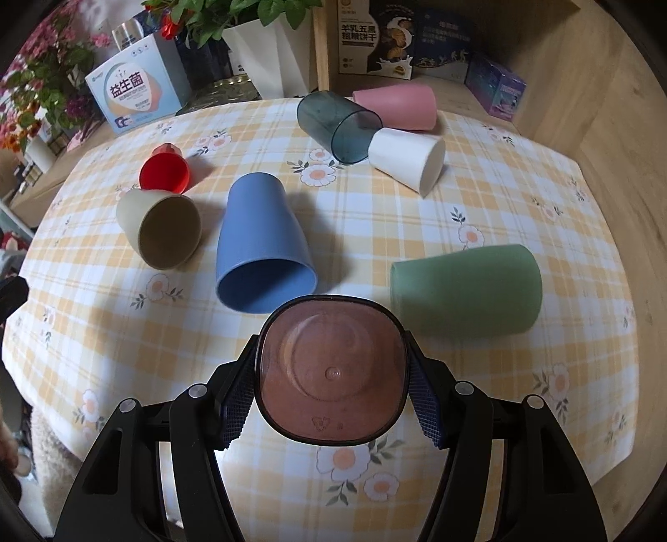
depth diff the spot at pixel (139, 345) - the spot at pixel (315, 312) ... 9.3 cm.
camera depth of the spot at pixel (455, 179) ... 26.8 cm.
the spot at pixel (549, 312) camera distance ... 19.1 cm.
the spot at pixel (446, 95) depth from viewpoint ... 43.0 cm.
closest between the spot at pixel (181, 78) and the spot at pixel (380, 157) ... The spot at pixel (380, 157).
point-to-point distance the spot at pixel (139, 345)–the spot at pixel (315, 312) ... 20.7 cm.
